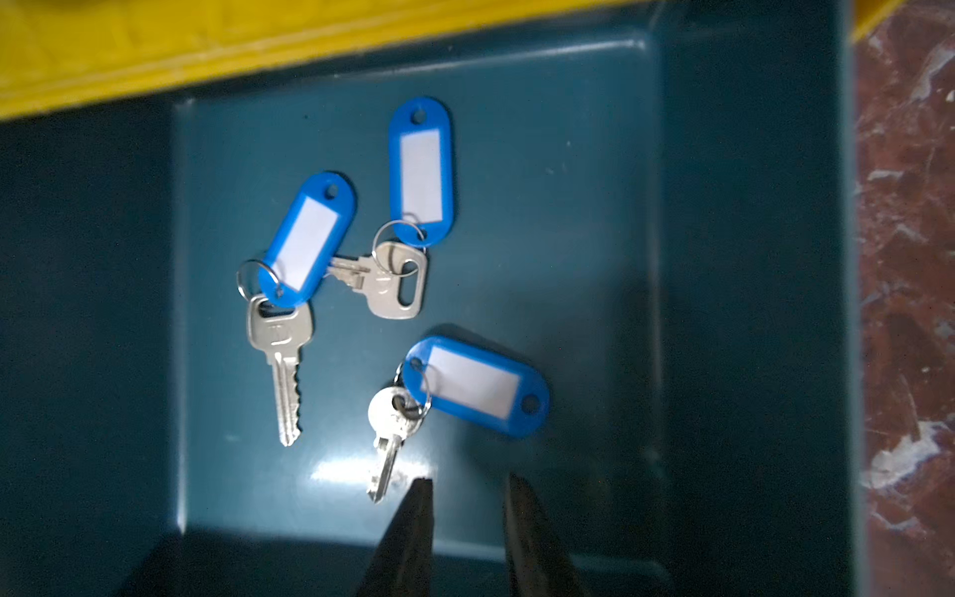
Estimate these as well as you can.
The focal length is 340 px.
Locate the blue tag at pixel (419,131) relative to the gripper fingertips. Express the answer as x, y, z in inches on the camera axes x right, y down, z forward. (-0.7, -4.2, 0.9)
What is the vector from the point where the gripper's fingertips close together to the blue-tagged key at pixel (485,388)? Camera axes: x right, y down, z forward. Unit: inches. (0.2, -0.9, 0.7)
